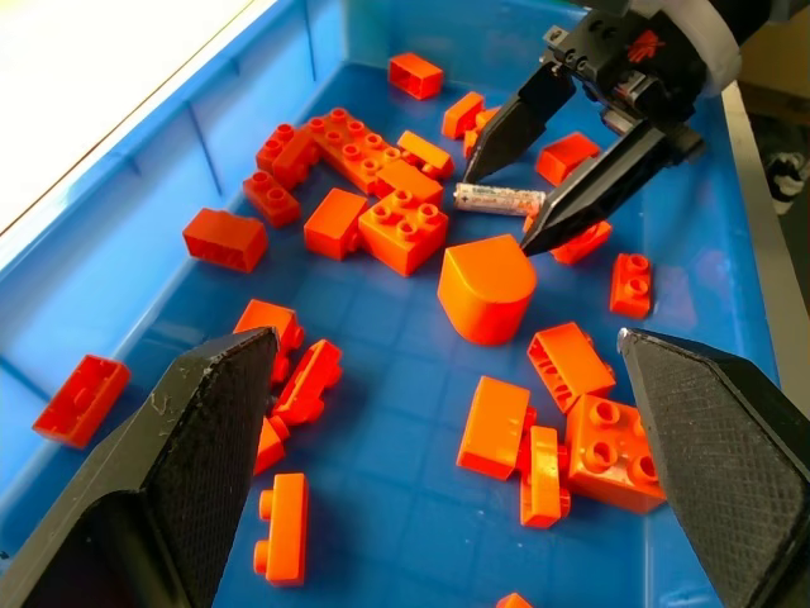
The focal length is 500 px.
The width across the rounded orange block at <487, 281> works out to 41 mm.
